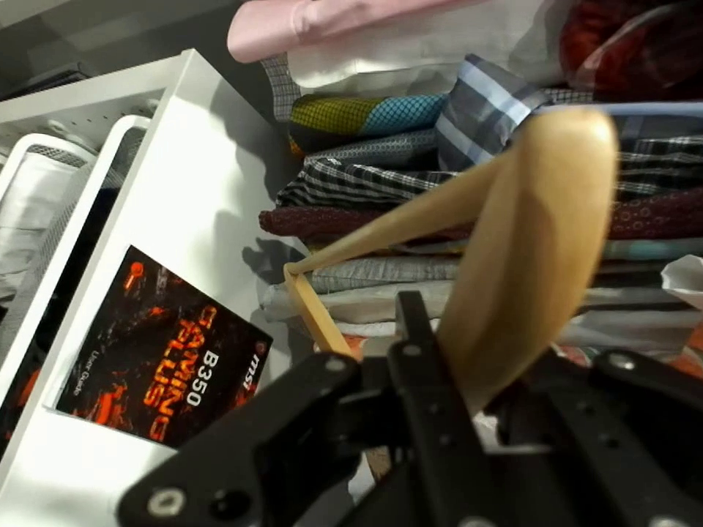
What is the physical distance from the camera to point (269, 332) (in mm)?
609

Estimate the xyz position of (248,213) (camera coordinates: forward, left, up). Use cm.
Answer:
(56.3, 10.8, 5.3)

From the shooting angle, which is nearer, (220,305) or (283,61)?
(283,61)

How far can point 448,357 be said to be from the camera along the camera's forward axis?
125 mm

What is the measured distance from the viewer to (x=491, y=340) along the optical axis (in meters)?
0.10

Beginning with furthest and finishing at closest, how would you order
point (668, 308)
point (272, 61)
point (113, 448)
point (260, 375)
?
point (260, 375) → point (272, 61) → point (113, 448) → point (668, 308)

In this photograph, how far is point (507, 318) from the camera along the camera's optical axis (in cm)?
9.6

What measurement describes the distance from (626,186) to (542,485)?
301mm

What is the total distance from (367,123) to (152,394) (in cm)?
31.2

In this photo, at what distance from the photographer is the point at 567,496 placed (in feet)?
0.28

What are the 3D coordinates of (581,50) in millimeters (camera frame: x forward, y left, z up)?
(346, -147, 136)

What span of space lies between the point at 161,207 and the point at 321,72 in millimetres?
185

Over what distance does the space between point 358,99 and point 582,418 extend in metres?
0.41

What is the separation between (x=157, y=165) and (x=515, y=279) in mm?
445

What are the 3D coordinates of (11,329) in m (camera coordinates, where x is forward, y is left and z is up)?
(0.500, 0.320, -0.062)

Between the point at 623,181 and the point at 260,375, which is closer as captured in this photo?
the point at 623,181

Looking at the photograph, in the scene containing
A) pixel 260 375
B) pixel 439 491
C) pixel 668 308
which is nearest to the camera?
pixel 439 491

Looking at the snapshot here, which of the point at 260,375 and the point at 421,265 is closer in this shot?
the point at 421,265

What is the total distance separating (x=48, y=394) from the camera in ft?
1.35

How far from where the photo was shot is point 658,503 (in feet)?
0.24

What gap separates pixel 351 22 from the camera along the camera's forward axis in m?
0.39

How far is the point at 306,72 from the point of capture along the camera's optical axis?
45.0 cm

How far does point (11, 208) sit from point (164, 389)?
0.34 m
